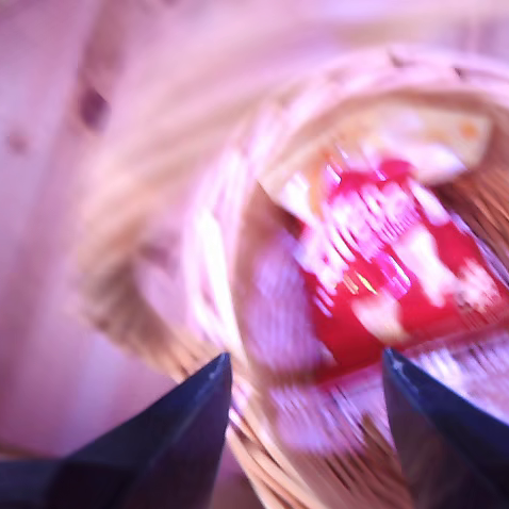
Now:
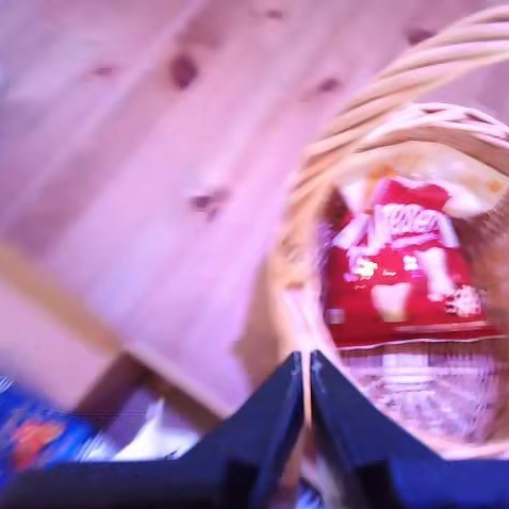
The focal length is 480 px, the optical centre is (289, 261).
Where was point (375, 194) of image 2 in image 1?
[319, 193]
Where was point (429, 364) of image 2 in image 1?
[459, 373]
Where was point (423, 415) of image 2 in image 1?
hidden
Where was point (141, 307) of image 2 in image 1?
[131, 395]
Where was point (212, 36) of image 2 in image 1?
[109, 52]
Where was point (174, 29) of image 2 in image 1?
[68, 62]
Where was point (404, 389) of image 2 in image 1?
hidden
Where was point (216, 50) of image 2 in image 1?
[118, 67]
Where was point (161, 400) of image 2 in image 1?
hidden
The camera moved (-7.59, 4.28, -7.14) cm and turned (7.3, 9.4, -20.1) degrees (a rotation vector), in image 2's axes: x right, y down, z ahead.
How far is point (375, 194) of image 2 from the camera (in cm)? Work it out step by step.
Match in image 1: (319, 193)
Lens distortion: small
Without the rotation = (319, 193) rotated by (-7.3, -9.4, 20.1) degrees = (252, 254)
Shift in x = 252 − 375 = -123 px
Pixels from centre = 252 − 289 = -37 px
Depth = (focal length × move right − pixels from centre × move ahead) ÷ shift = (480 × (-7.59) − (-37) × (-7.14)) ÷ (-123) = (-3643.2 − 264.18) ÷ (-123) = -3907.38 ÷ (-123) = 31.8 cm
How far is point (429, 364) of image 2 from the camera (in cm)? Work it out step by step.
Match in image 1: (459, 373)
Lens distortion: small
Without the rotation = (459, 373) rotated by (-7.3, -9.4, 20.1) degrees = (322, 473)
Shift in y = 473 − 364 = 109 px
Pixels from centre = 473 − 261 = 212 px
Depth = (focal length × move down − pixels from centre × move ahead) ÷ shift = (480 × 4.28 − 212 × (-7.14)) ÷ 109 = (2054.4 − (-1513.68)) ÷ 109 = 3568.08 ÷ 109 = 32.7 cm
